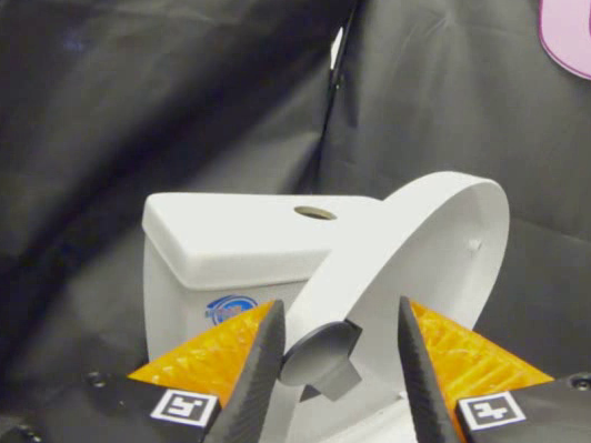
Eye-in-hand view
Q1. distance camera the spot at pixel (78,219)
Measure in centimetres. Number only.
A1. 40.8

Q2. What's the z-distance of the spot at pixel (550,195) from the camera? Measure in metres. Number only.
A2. 0.491

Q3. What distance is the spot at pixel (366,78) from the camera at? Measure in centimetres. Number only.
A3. 60.0

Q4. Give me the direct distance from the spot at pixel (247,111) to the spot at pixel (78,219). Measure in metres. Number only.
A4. 0.306

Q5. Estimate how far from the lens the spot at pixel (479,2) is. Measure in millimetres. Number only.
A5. 476

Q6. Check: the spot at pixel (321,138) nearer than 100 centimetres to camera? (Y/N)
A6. Y

